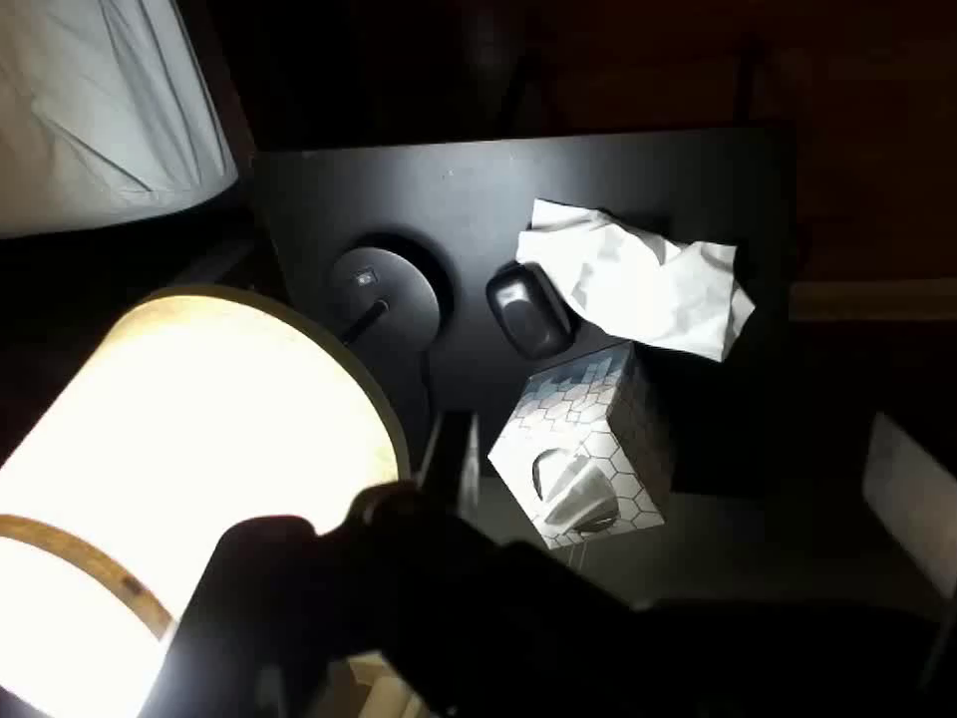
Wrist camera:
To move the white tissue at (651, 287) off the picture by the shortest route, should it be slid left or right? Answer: right
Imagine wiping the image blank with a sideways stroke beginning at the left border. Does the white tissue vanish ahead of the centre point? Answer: no
